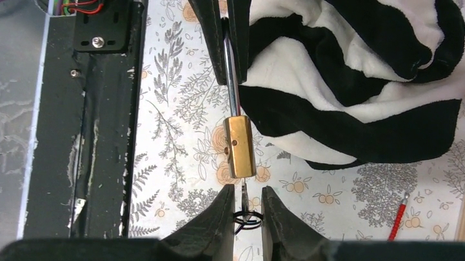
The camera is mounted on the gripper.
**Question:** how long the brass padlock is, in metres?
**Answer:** approx. 0.027 m

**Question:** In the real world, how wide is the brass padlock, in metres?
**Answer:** approx. 0.011 m

